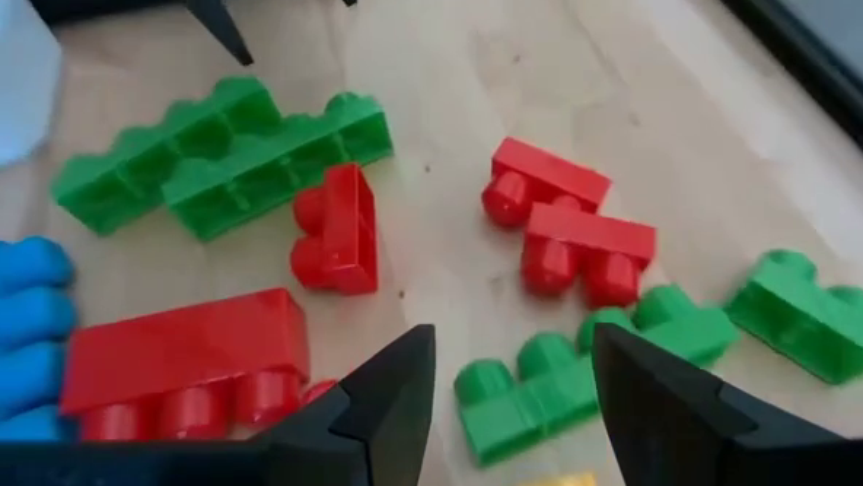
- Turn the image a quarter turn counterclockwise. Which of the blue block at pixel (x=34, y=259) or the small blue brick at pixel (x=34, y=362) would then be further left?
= the blue block
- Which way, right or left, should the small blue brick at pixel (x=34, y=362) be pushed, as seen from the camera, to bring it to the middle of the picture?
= right
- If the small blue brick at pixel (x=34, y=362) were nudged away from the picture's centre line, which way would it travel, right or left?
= left
